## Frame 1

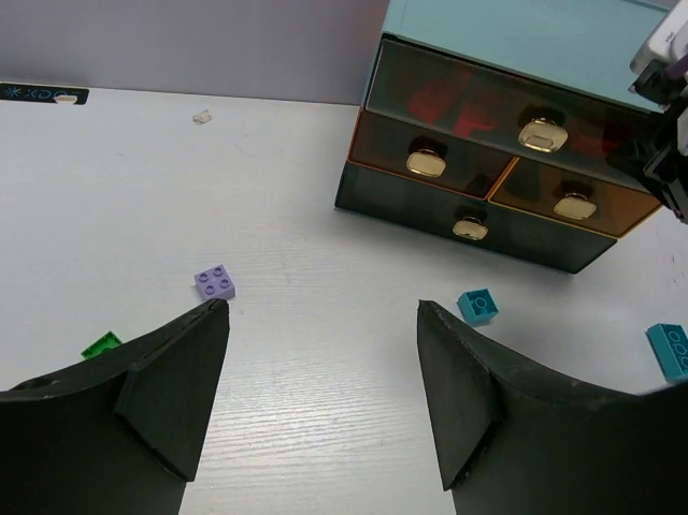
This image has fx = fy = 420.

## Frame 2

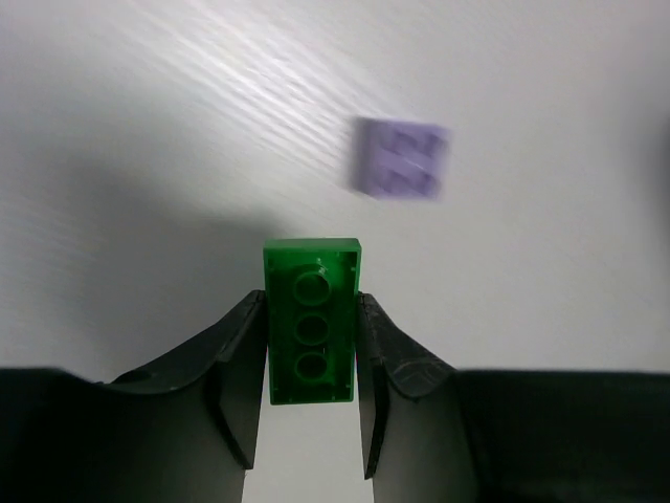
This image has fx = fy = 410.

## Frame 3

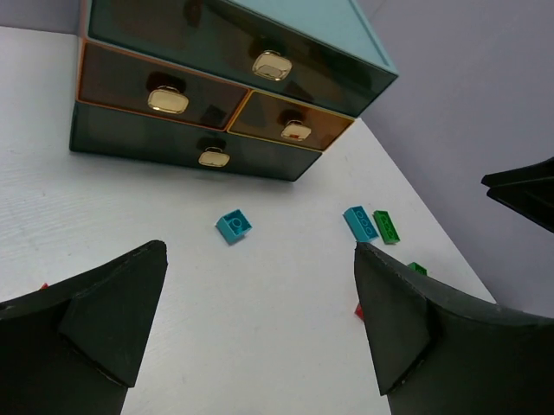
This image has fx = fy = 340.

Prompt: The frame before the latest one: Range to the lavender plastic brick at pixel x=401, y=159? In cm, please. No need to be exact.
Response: ~18 cm

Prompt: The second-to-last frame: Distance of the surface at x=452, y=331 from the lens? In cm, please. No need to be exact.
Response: ~25 cm

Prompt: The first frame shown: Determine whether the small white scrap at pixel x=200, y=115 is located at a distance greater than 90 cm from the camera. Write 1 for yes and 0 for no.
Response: 0

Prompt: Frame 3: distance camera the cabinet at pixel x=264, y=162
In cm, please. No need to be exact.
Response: ~50 cm

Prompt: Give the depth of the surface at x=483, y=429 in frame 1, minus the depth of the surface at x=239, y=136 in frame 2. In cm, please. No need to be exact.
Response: -9 cm

